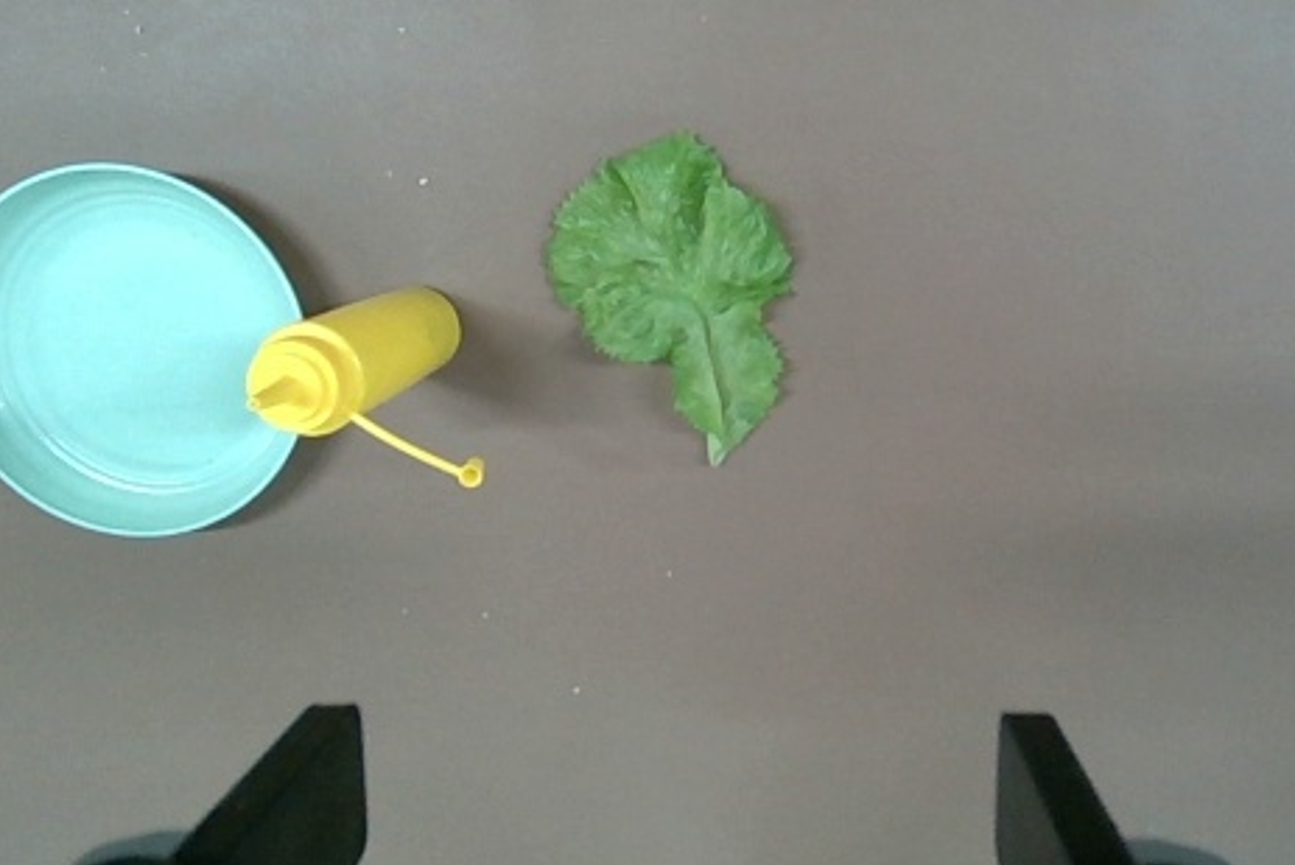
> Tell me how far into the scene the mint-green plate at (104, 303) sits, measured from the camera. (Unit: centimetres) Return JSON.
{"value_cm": 57.6}
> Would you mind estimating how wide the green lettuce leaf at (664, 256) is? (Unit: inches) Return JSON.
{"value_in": 5.5}
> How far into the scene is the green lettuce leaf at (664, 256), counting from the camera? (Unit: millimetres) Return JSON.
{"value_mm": 556}
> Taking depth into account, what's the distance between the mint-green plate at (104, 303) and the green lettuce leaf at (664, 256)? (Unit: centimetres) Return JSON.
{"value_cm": 30.4}
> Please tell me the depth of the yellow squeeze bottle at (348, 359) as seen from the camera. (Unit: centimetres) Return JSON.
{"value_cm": 43.9}
